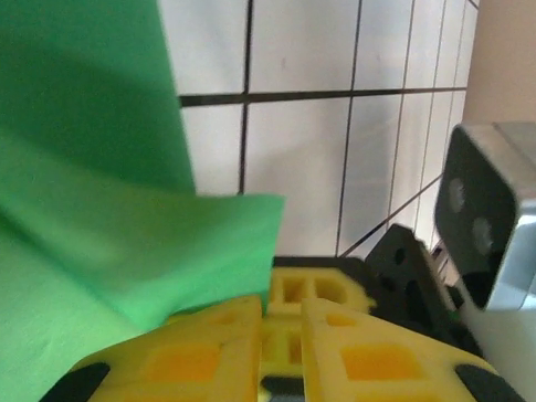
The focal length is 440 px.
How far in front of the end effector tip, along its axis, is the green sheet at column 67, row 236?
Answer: 1.5 cm
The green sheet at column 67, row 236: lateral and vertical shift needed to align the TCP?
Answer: Left by 5.0 cm, up by 1.0 cm
